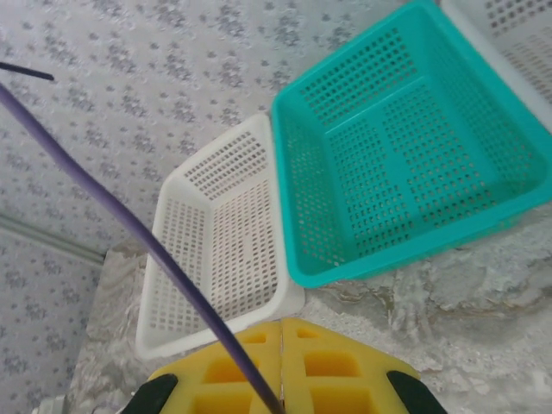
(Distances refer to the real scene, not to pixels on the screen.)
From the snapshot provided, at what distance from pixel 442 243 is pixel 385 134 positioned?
26.7 cm

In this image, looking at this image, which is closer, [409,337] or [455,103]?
[409,337]

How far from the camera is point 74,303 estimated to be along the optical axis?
860 mm

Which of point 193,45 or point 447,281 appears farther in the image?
point 193,45

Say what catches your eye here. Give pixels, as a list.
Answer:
- purple strand [231,341]

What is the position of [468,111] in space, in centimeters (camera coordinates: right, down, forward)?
(22.9, -11.4, 39.9)

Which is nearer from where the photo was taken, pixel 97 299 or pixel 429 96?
pixel 429 96

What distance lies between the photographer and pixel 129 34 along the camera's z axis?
1.630ft

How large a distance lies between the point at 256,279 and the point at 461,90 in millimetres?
378

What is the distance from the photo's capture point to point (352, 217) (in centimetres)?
47.8

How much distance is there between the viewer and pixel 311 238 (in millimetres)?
412

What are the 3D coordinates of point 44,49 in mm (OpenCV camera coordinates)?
(-354, -240, 506)

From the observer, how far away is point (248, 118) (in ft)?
1.870

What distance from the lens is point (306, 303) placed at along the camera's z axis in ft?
1.505

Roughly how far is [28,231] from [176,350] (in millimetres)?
644

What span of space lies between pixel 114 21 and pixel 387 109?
428 millimetres

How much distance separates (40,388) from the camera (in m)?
0.729

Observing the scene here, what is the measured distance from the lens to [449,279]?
363mm
